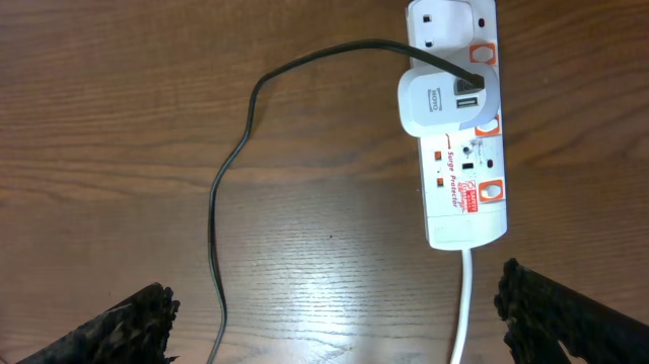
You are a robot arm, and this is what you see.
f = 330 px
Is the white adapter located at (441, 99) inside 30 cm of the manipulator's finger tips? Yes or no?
yes
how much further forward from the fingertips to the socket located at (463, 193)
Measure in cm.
The socket located at (463, 193): 16.8 cm.
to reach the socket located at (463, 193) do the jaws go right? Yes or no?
yes
